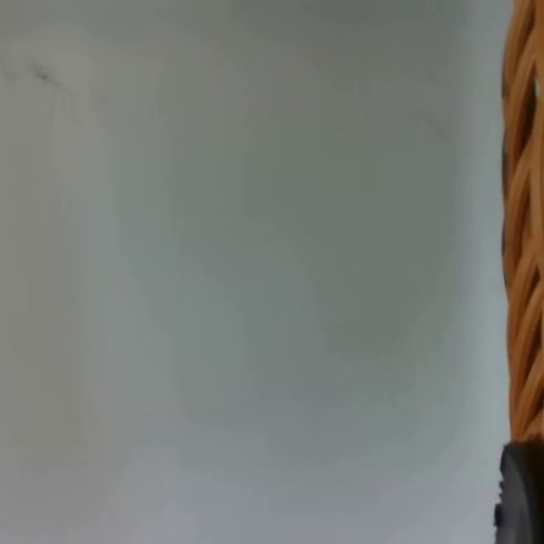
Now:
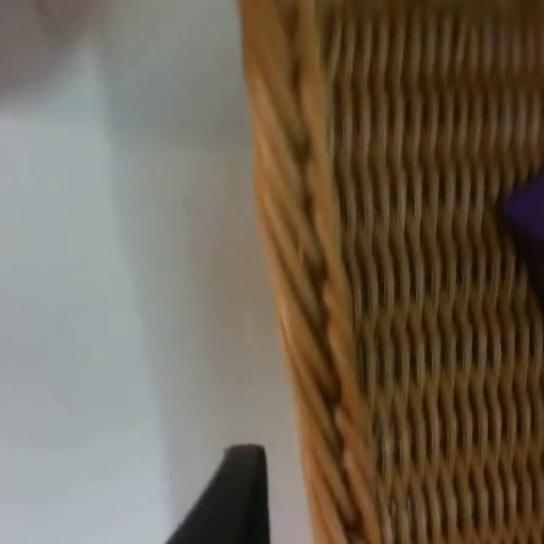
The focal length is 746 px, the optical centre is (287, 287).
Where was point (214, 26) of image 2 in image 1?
out of view
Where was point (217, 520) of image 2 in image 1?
on the gripper
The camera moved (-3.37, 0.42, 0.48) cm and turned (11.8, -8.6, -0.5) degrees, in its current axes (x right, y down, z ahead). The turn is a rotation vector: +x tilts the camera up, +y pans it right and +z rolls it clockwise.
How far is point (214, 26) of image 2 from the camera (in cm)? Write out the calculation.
In image 1: out of view, so can't triangulate
Depth ≈ 24.5 cm
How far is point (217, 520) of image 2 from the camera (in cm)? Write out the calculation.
In image 1: it moves with the camera, so can't triangulate
Depth ≈ 12.3 cm
